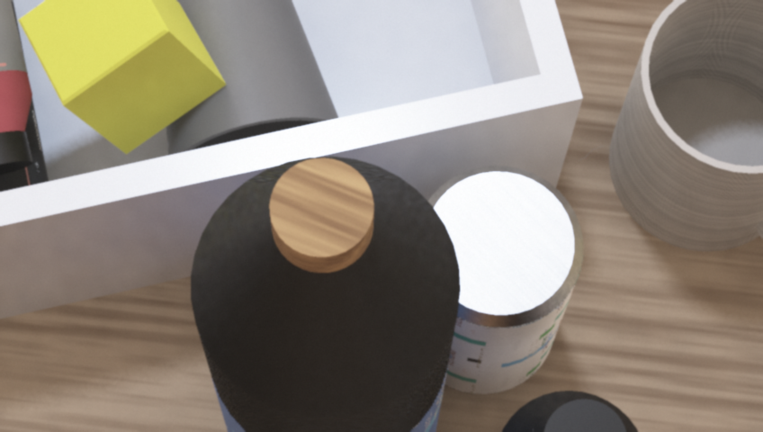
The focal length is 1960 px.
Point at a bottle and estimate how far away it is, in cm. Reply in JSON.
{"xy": [327, 301], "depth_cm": 58.7}
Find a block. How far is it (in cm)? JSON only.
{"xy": [122, 63], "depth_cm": 77.7}
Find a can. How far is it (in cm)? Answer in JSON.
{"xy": [507, 273], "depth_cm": 75.5}
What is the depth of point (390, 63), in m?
0.910
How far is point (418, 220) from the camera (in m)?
0.623
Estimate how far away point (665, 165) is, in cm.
81.4
